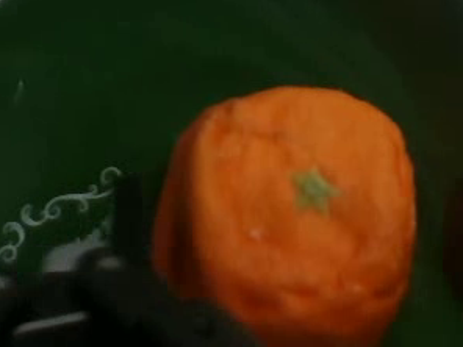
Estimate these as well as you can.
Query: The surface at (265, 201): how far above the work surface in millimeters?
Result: 52 millimeters.
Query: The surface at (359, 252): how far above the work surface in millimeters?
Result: 52 millimeters.
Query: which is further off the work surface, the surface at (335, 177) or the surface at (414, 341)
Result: The surface at (335, 177).
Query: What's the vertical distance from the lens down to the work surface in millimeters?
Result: 233 millimeters.
